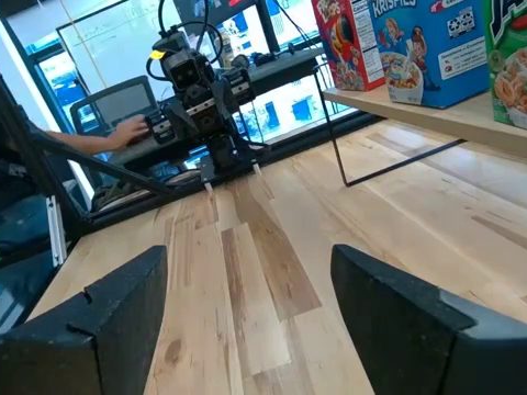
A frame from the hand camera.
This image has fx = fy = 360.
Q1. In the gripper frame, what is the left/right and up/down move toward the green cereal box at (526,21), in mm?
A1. Right 131 mm, up 75 mm.

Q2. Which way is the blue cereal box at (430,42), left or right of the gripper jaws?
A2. Right.

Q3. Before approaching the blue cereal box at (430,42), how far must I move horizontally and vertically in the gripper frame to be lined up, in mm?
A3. Right 133 mm, up 71 mm.

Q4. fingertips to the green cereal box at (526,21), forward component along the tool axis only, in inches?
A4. Approximately 3.4 in.

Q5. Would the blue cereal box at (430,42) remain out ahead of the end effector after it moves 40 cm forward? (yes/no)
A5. No.

